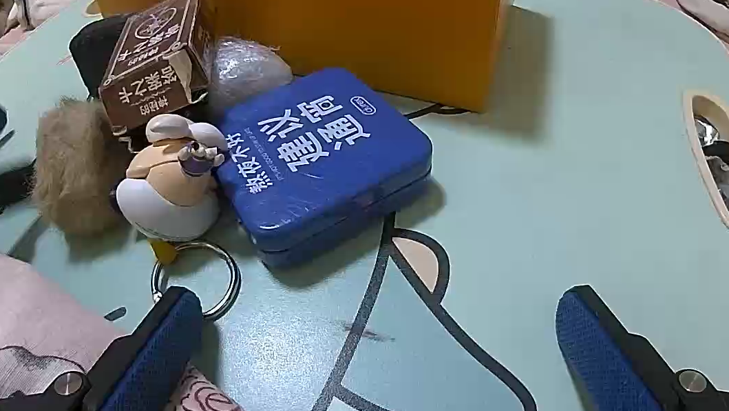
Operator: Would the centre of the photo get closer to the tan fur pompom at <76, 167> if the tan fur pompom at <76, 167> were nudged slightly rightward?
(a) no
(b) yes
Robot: (b)
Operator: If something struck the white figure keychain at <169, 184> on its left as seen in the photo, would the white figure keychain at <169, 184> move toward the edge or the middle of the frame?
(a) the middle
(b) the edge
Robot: (a)
